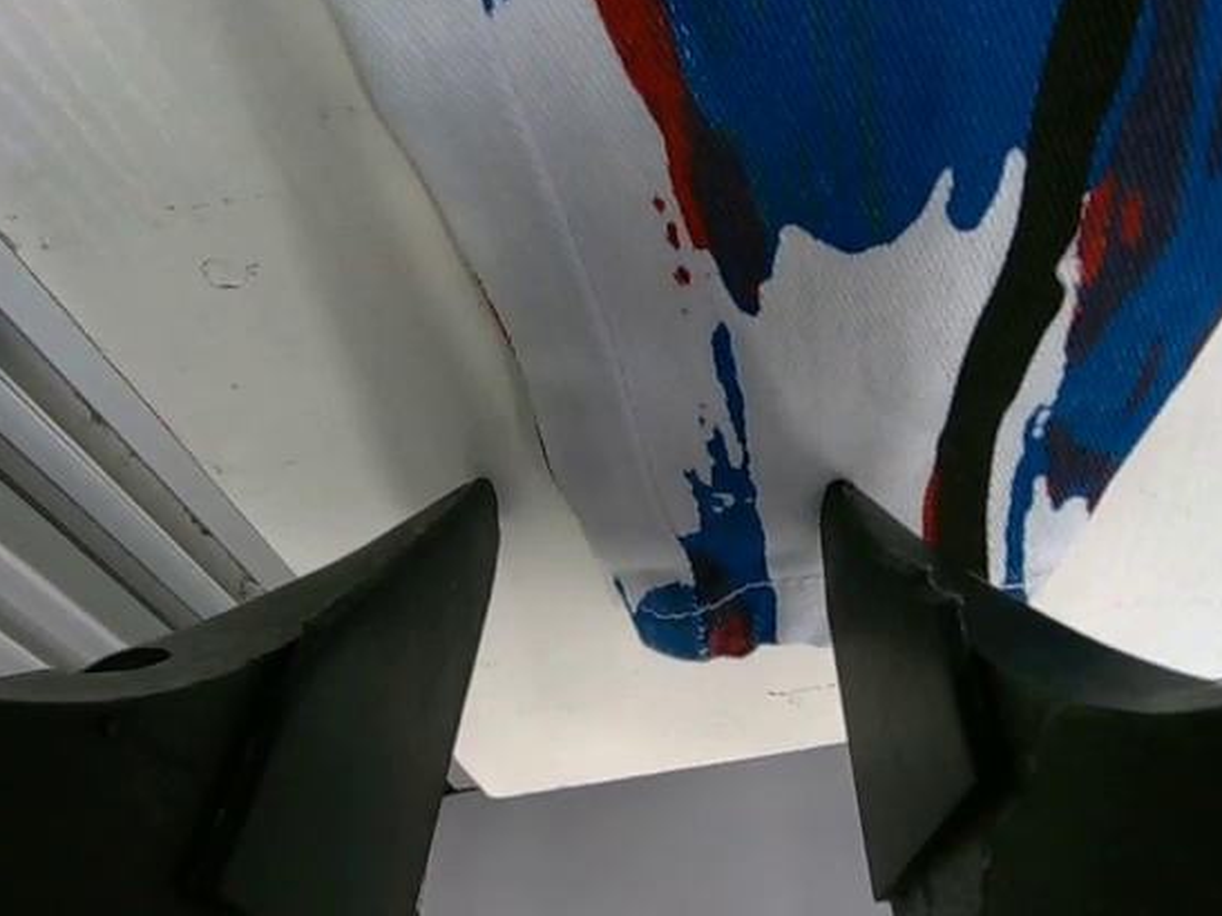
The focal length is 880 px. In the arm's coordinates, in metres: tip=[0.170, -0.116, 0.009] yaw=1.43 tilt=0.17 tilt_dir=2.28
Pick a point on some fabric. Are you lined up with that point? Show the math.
Fabric: pixel (874, 166)
Where the gripper would land: (656, 490)
Error right in the image ≈ 0.026 m
Error up in the image ≈ 0.064 m
Image right, in the arm's axes = (cos(yaw), sin(yaw)) = (cos(1.43), sin(1.43)) = (0.140, 0.990)
Image up, in the arm's axes = (-sin(yaw), cos(yaw)) = (-0.990, 0.140)
Move = error right * image right + error up * image up = 0.026 * (0.140, 0.990) + 0.064 * (-0.990, 0.140) = (-0.060, 0.035) m
Target = tip + move = (0.170, -0.116) + (-0.060, 0.035) = (0.110, -0.081) m
Distance to move = sqrt((-0.060)^2 + 0.035^2) = 0.069 m
Lined up (within 0.02 m)? 0.069 >= 0.02, so no
